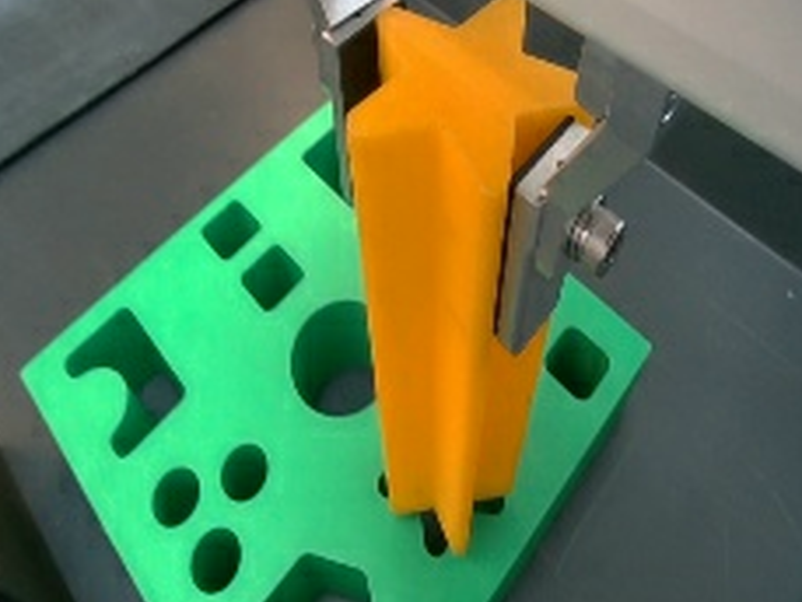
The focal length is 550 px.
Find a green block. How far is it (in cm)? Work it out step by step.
Location: (187, 404)
Opposite edges: (87, 315), (499, 595)
Size in pixels = √((499 − 87)² + (595 − 315)²) = 498 px
Real size ≈ 23.8 cm
Depth = focal length × real size / size in pixels = 550 × 23.8 / 498 = 26.3 cm
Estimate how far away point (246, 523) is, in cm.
24.3
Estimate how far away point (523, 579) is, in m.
0.279
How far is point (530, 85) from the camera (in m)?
0.123
